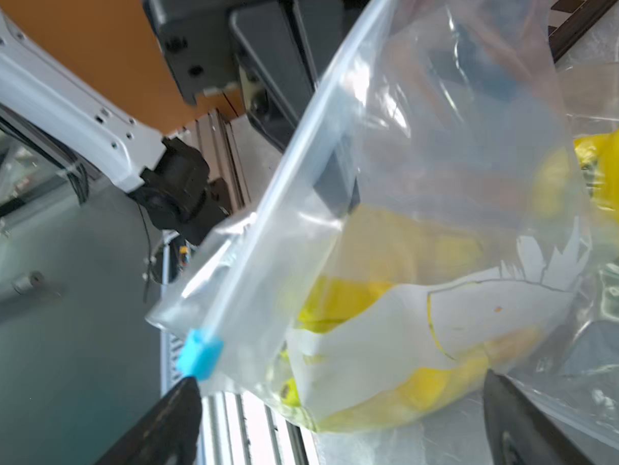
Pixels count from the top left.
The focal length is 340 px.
Operator: Which one is more distant from the lens: the surface at [547, 434] or the surface at [119, 238]?
Robot: the surface at [119, 238]
Operator: distance camera the surface at [24, 104]
Round it. Don't use digits.
Robot: thirty-five centimetres
Operator: Measured from the camera, is the surface at [63, 23] farther than the surface at [583, 445]?
Robot: yes
Operator: Quick one: the surface at [102, 221] nearer the lens than the surface at [207, 408]?
Robot: no
Operator: dist the surface at [119, 238] to the surface at [583, 445]? Round it. Don't use digits.
Robot: sixty-six centimetres
